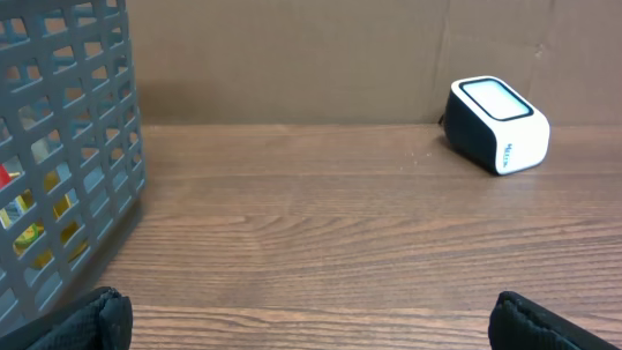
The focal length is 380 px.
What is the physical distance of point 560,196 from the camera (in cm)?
42.8

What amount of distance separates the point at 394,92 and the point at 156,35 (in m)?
0.382

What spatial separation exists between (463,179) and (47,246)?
425mm

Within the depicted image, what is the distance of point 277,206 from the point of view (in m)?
0.423

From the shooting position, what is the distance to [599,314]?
29.2cm

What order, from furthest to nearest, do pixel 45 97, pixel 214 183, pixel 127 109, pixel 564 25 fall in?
pixel 564 25 > pixel 214 183 > pixel 127 109 > pixel 45 97

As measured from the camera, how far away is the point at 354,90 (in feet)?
1.972

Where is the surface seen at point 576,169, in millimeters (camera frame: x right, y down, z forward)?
(339, -7, 481)

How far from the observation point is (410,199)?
0.430 meters

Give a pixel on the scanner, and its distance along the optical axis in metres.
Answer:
(497, 141), 0.447 metres

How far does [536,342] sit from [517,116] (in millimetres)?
458

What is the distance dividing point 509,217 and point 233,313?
29.7cm

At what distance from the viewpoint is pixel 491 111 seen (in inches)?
18.33

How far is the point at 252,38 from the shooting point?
0.569 meters

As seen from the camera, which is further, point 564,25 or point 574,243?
point 564,25

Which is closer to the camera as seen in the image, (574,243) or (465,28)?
(574,243)

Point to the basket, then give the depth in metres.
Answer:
(84, 141), 0.272 metres

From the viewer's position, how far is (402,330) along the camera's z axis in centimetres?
28.2

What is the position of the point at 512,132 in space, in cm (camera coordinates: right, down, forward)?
(24.1, -5.1, 45.0)
